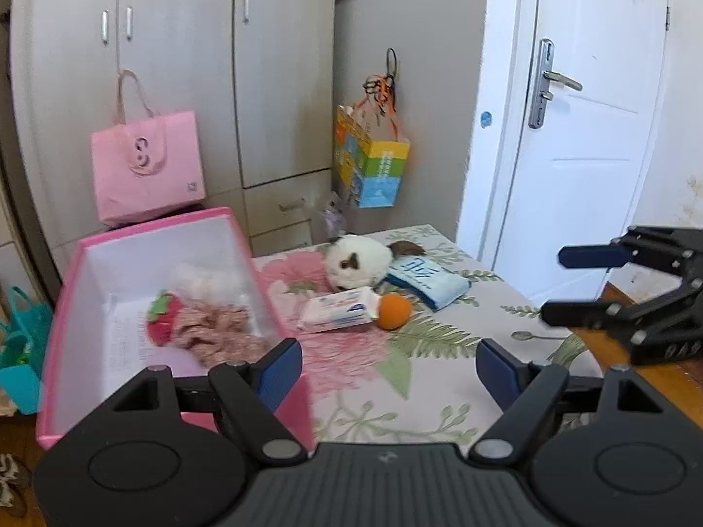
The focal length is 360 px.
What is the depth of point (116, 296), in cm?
37.6
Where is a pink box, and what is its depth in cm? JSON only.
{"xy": [99, 346], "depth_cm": 30.6}
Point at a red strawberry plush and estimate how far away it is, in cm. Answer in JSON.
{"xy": [161, 316], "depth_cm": 34.1}
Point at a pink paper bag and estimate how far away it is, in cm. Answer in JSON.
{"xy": [147, 171], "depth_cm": 78.2}
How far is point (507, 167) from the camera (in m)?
0.80
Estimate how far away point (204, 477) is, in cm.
4.8
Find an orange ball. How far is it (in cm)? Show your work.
Position in the image: (395, 309)
Edge pixels: (391, 329), (398, 294)
Apparent span = √((398 − 391)² + (329 − 294)²) = 36 px
True span ≈ 4.2 cm
Depth = focal length × true span / apparent span = 360 × 4.2 / 36 = 42.0 cm
